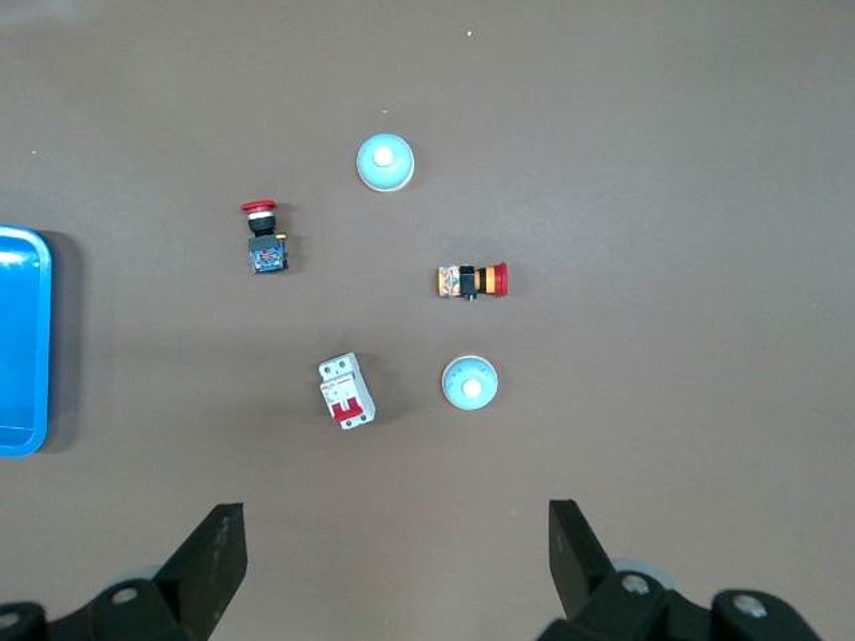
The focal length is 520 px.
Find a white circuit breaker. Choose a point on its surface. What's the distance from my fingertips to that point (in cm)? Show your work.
Where the fingertips would meet: at (396, 510), depth ≈ 16.4 cm
White circuit breaker: at (349, 401), depth ≈ 54.6 cm
Ahead = object depth - fingertip depth = 54.6 - 16.4 = 38.2 cm
Right of the fingertips ≈ -7.5 cm
Down from the fingertips ≈ 2.3 cm
Distance = √(ahead² + right² + down²) = √(38.2² + (-7.5)² + 2.3²) = 39.0 cm
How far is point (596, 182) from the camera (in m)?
0.588
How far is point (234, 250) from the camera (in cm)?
59.7
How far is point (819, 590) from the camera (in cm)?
63.0
